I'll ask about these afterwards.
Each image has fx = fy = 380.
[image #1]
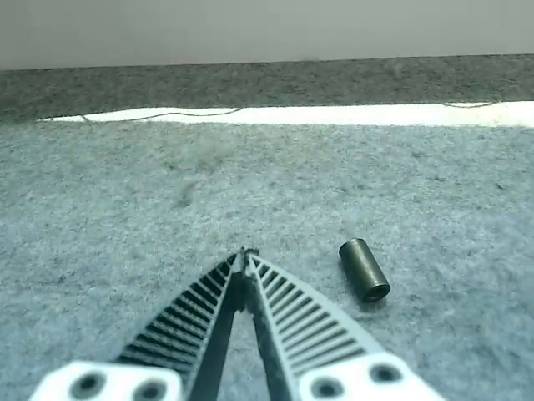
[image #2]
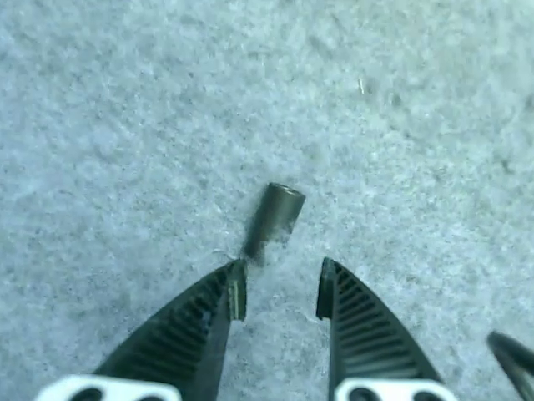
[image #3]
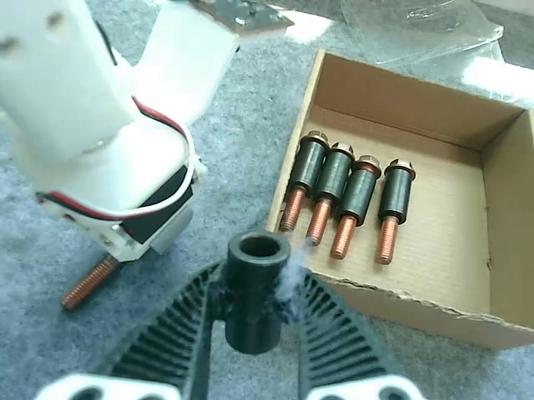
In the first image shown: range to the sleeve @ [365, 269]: 9 inches
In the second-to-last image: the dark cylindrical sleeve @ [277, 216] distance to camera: 7 inches
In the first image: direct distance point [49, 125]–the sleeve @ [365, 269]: 13 inches
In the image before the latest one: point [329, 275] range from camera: 5 inches
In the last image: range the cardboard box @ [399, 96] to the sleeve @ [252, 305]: 9 inches
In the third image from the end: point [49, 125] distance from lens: 14 inches
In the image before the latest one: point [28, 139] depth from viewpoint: 7 inches
